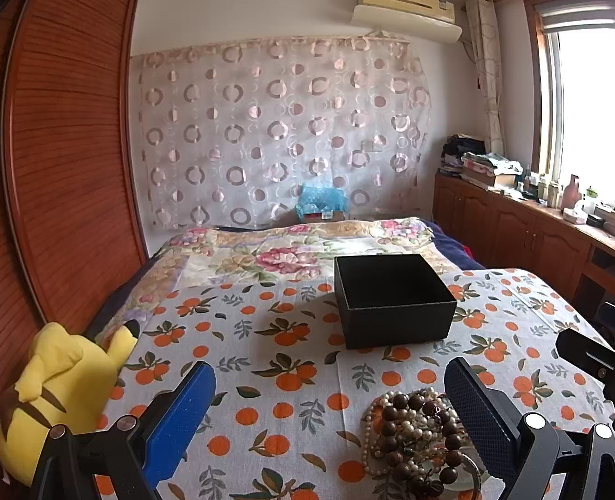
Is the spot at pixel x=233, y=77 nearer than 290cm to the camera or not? yes
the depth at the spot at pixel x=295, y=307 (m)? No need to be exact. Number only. 0.39
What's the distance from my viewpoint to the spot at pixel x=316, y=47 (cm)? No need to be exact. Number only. 176
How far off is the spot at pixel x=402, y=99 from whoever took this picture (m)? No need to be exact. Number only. 1.95
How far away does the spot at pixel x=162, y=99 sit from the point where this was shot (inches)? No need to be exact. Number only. 69
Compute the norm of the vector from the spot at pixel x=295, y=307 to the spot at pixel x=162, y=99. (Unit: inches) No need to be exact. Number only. 85
